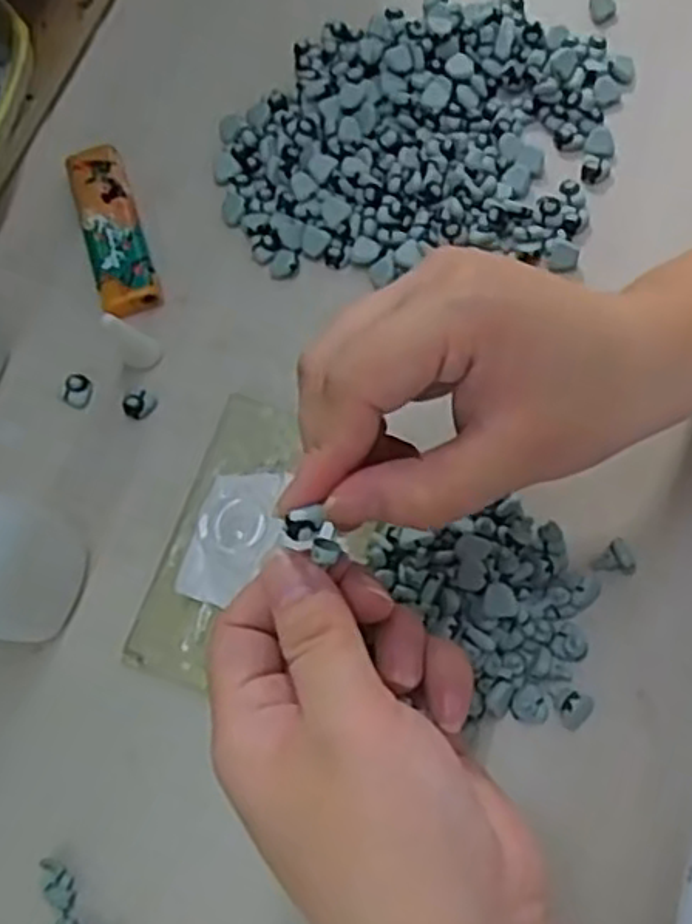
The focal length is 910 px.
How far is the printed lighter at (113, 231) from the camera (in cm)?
37.9
